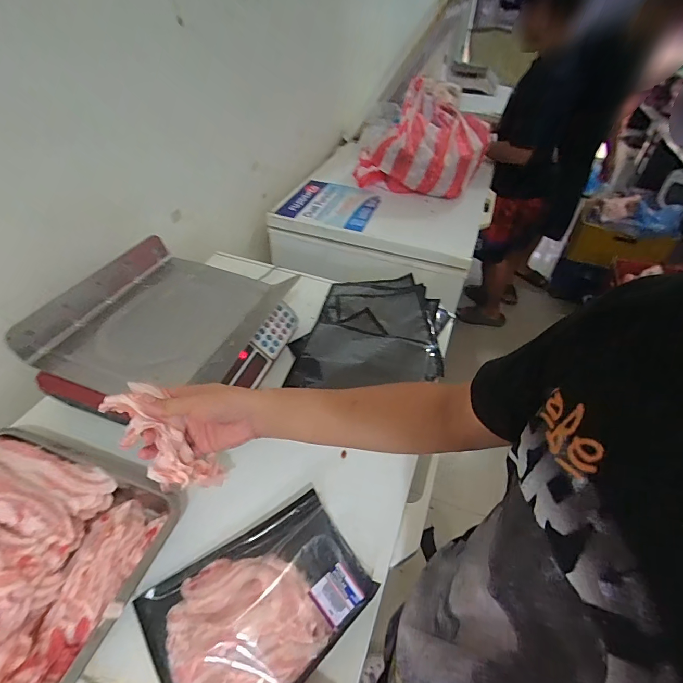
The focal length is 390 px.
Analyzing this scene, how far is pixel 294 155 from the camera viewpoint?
132.5 centimetres

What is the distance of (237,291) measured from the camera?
769mm

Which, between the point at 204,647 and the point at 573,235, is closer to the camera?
the point at 204,647

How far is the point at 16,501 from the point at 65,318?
0.299 metres

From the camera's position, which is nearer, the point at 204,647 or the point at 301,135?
the point at 204,647

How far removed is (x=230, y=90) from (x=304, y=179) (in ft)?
1.212

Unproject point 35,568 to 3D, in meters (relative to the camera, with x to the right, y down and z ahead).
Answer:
(-0.360, 0.267, 0.459)

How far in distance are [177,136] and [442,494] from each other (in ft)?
4.992

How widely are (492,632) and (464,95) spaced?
228.4 centimetres

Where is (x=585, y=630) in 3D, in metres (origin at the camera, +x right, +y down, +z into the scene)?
(0.145, 0.171, 0.231)

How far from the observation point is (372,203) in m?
1.240

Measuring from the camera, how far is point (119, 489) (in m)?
0.554

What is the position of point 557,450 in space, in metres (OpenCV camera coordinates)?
(0.146, 0.074, 0.264)

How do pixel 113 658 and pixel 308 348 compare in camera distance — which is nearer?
pixel 113 658

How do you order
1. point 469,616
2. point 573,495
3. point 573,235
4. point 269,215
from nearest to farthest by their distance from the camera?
point 573,495 → point 469,616 → point 269,215 → point 573,235

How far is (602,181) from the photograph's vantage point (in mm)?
2254

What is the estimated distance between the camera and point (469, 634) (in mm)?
339

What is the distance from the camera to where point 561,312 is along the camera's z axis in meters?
2.197

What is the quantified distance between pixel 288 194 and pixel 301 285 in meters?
0.628

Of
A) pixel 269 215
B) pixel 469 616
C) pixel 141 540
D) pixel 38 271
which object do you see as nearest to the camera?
pixel 469 616

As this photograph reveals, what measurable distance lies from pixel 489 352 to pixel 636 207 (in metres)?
0.972

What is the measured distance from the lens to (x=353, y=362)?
76.4 centimetres

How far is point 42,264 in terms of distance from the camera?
74.5 centimetres
